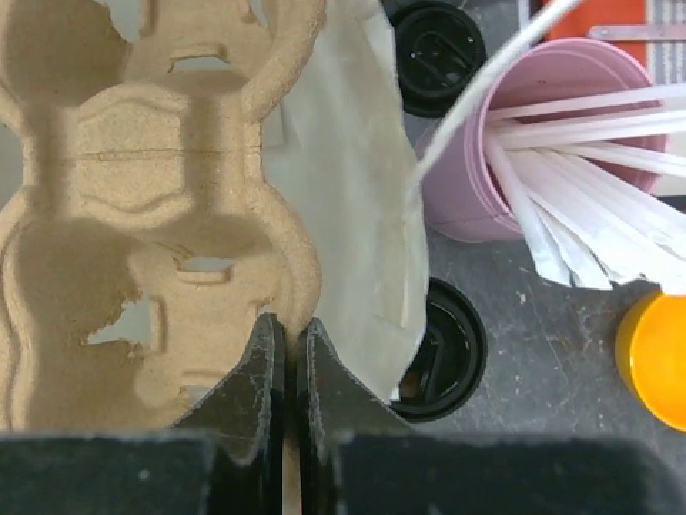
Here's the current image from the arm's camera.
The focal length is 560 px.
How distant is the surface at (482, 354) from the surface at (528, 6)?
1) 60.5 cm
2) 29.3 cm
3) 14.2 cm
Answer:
2
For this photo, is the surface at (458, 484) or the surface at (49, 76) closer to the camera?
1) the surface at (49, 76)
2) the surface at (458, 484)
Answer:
2
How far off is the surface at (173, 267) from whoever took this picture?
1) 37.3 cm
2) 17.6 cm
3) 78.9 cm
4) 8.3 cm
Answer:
2
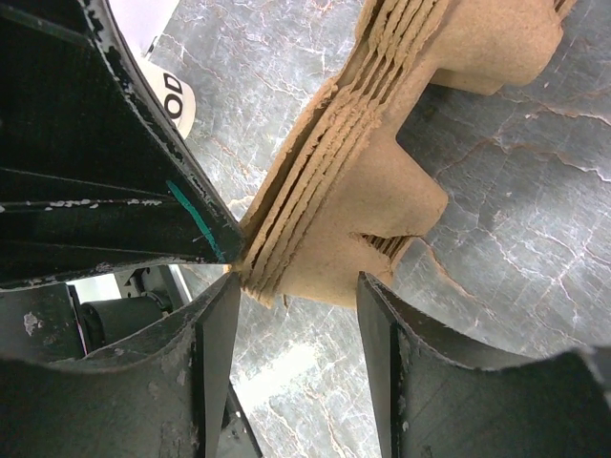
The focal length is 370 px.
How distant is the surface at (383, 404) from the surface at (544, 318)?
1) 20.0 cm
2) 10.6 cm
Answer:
2
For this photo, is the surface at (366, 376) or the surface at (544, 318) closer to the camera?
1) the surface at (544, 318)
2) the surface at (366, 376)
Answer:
1
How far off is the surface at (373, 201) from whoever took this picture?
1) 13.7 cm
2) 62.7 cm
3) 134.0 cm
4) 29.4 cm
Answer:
1
